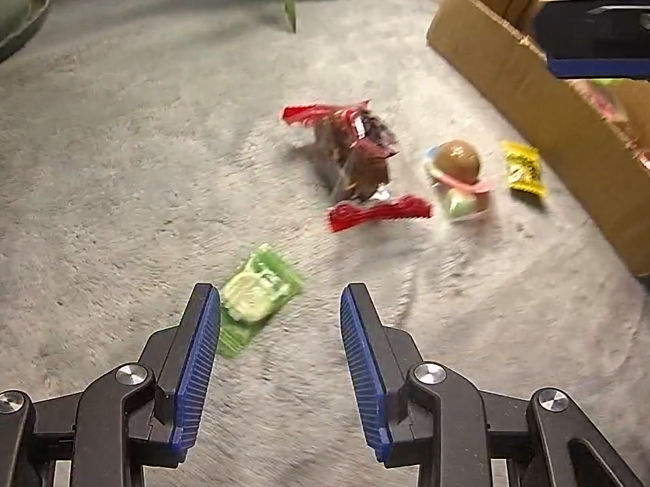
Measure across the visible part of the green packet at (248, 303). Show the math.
Physical size ≈ 2.2 cm
Edges: (227, 282), (266, 321)
Size in the image = √((266 − 227)² + (321 − 282)²) = 55 px
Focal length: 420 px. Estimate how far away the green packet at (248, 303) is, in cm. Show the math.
Depth = focal length × physical size / size in the image = 420 × 2.2 / 55 = 16.8 cm
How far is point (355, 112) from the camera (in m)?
0.185
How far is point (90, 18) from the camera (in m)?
0.250
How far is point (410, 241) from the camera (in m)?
0.190
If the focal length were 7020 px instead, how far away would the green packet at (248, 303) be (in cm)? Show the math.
Depth = focal length × physical size / size in the image = 7020 × 2.2 / 55 = 280.8 cm
